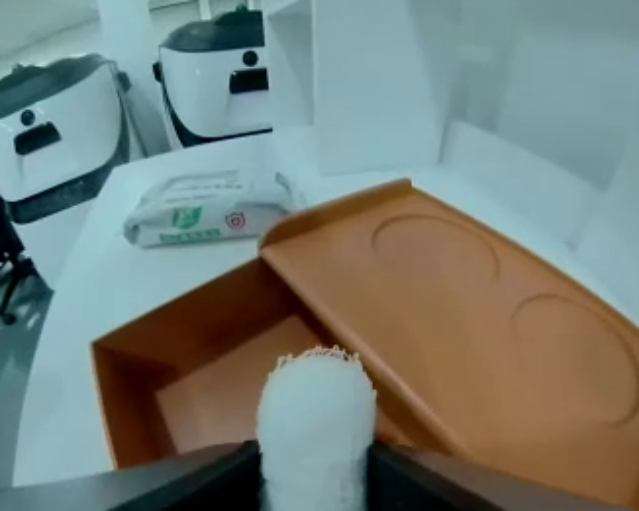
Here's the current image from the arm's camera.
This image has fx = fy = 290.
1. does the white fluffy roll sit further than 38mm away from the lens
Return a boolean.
True
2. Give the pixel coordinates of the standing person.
I can't answer that: there isn't a standing person in the photo.
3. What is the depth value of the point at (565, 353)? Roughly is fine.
Close to 119mm.
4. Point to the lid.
(512, 325)
